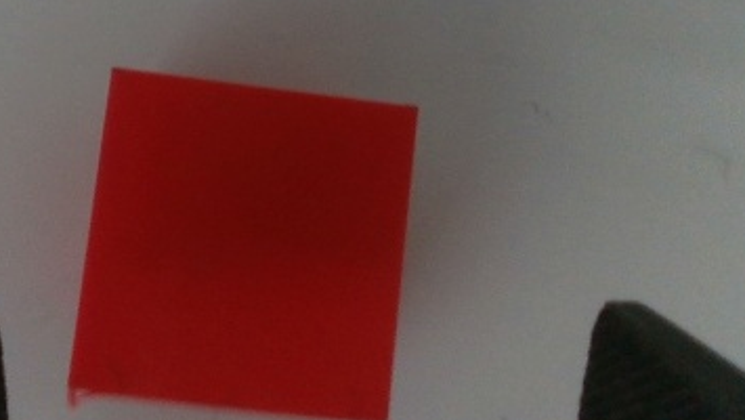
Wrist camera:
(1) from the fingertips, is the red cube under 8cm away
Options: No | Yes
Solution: Yes
